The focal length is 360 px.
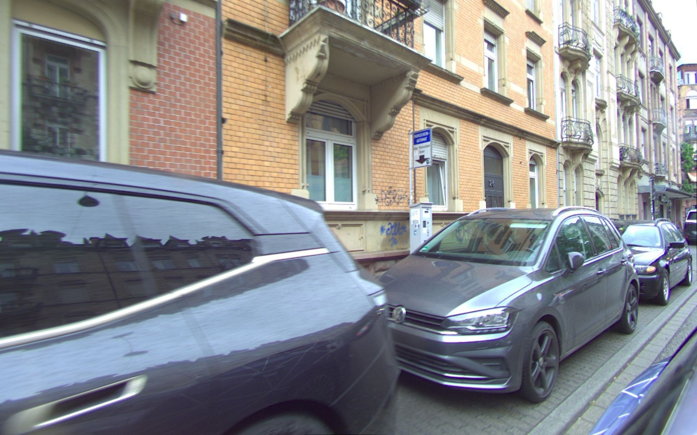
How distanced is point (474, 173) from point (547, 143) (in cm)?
523

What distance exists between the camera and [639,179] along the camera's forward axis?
21.6 m

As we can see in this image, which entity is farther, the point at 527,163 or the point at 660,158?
the point at 660,158

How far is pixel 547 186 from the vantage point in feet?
42.5

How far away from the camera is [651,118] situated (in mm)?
24086

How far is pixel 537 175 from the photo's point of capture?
13.0 metres

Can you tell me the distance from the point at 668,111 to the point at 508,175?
23554mm

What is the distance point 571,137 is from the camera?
1472 centimetres

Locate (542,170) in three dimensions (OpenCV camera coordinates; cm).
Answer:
(712, -146, 1294)

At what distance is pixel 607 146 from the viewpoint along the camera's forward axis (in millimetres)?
17932

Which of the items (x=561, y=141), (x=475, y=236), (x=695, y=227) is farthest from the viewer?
(x=695, y=227)

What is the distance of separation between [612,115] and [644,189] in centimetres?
694

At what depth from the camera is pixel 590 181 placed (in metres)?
15.9

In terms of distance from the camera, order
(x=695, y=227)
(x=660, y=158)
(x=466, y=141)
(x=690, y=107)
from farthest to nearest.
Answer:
1. (x=690, y=107)
2. (x=660, y=158)
3. (x=695, y=227)
4. (x=466, y=141)

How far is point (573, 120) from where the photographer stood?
48.2ft

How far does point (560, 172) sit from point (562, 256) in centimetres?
1213

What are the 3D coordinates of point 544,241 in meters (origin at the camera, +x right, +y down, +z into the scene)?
(1.93, 0.26, 3.46)

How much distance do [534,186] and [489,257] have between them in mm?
9647

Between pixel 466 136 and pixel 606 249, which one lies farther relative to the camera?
pixel 466 136

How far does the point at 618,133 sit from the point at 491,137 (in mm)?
12978

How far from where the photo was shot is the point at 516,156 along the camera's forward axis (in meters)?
11.4

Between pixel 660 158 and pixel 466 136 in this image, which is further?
pixel 660 158

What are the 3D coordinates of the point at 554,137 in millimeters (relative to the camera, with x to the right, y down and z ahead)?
(7892, -2737, 13506)
